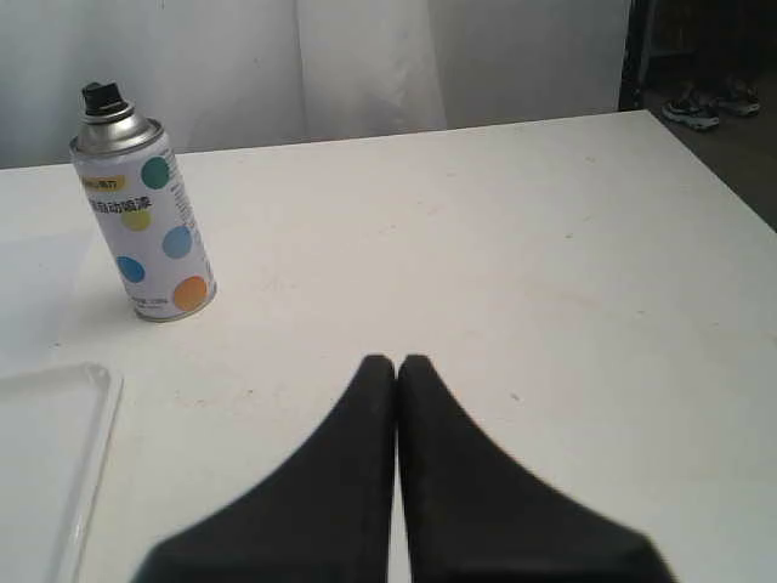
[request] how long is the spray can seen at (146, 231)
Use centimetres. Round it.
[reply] 17
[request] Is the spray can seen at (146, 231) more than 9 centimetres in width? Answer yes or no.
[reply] No
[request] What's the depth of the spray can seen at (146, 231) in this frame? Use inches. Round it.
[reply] 16
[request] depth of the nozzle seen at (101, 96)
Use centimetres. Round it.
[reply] 37
